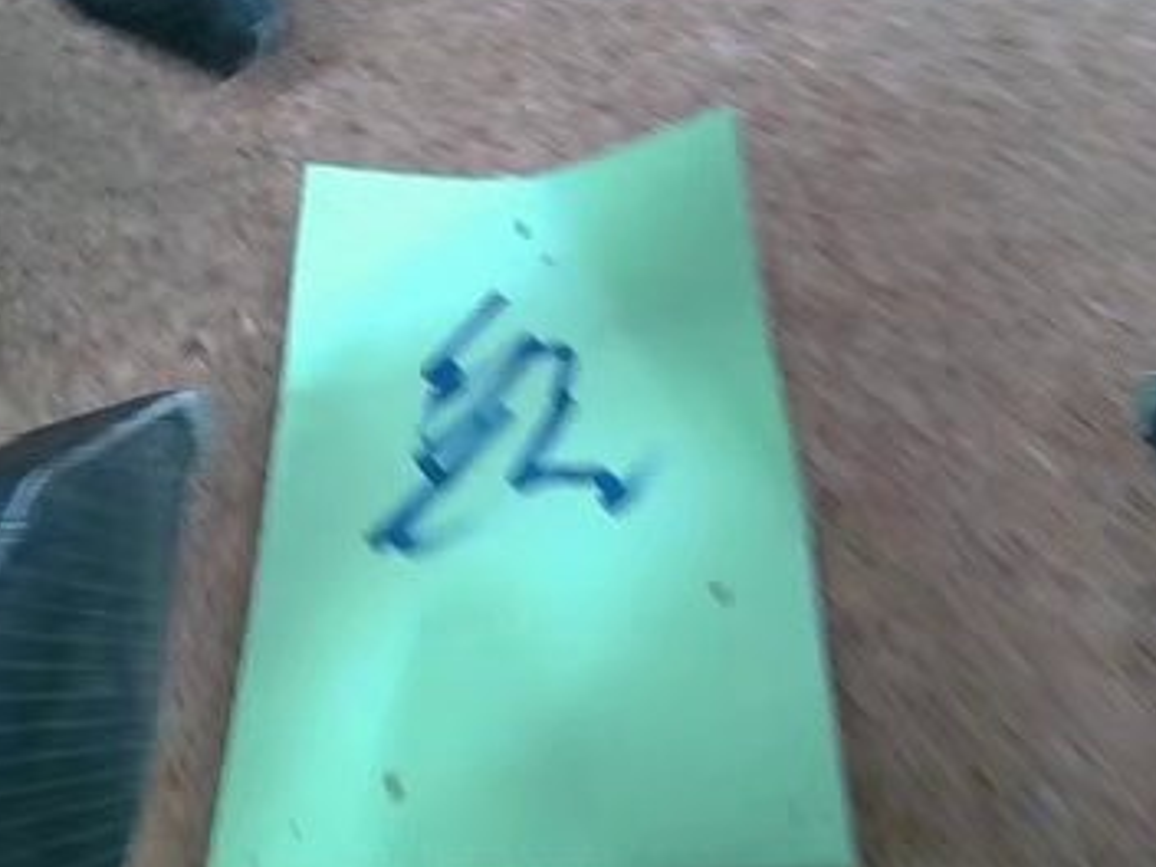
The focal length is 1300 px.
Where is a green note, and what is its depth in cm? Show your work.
Position in the image: (536, 681)
Edges: (256, 563), (801, 495)
Span in the image = √((801 - 256)² + (563 - 495)²) = 549 px
Actual span ≈ 5.3 cm
Depth = focal length · actual span / span in the image = 1300 · 5.3 / 549 = 12.6 cm
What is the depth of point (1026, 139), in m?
0.144
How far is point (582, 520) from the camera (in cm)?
12.4
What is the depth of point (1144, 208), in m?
0.137
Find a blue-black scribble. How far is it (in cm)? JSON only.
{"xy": [464, 422], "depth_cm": 13.2}
